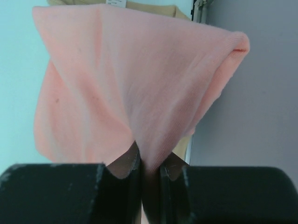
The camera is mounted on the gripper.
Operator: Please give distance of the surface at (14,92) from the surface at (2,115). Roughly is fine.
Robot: approx. 45mm
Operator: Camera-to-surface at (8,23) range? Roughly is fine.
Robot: approx. 266mm
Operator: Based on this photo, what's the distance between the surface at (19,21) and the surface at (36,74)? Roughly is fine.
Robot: approx. 78mm
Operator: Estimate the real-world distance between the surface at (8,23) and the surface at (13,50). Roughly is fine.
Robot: approx. 38mm
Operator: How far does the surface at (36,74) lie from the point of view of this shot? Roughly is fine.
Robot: approx. 286mm
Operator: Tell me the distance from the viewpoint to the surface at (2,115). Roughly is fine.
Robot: approx. 295mm
